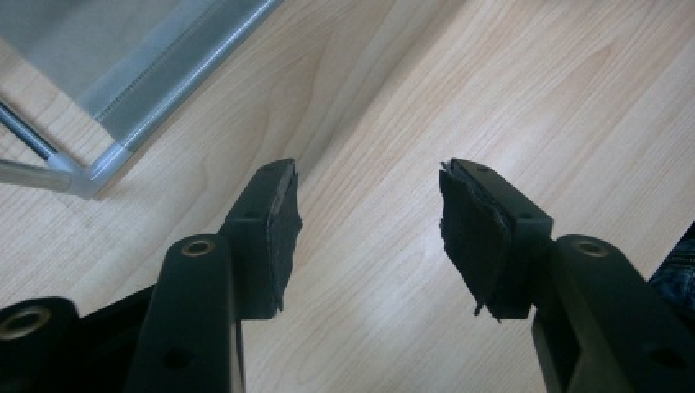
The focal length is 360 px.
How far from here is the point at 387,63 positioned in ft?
0.734

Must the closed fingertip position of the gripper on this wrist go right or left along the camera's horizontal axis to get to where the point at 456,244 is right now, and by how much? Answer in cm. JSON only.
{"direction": "right", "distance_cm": 2.8}

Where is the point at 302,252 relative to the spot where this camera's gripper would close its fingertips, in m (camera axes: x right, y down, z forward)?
(-0.031, 0.038, 0.103)

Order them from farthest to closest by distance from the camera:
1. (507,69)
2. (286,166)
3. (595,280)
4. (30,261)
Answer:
1. (507,69)
2. (30,261)
3. (286,166)
4. (595,280)

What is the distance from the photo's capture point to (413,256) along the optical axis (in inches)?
8.56

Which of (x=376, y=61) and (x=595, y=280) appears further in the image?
(x=376, y=61)

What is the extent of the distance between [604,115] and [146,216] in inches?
11.69

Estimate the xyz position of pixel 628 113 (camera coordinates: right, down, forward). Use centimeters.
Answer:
(19.0, -5.6, 23.9)

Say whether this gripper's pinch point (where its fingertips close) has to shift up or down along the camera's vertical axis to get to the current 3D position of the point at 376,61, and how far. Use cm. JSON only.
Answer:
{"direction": "up", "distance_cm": 8.0}

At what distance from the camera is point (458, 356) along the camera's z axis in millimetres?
216

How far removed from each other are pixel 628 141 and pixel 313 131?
8.29 inches

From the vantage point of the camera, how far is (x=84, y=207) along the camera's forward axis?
20.0cm

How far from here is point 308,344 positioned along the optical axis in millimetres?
208

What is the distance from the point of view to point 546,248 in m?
0.078

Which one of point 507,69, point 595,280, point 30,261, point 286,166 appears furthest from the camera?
point 507,69

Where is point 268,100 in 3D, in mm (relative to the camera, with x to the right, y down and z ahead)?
(-48, -58, 215)

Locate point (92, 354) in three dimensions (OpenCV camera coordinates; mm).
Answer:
(-46, 29, 64)

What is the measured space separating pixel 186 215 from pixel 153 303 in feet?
0.516

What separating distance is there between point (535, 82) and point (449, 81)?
5.8cm

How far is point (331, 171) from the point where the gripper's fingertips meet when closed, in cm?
10.9

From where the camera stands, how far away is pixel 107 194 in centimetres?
20.2

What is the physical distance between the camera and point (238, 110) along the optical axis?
212mm

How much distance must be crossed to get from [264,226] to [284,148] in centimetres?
14.1

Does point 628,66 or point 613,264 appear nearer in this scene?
point 613,264

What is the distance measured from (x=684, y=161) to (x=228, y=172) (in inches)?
11.86

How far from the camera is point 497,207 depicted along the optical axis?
0.277 ft

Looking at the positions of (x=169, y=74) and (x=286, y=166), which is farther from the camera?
(x=169, y=74)
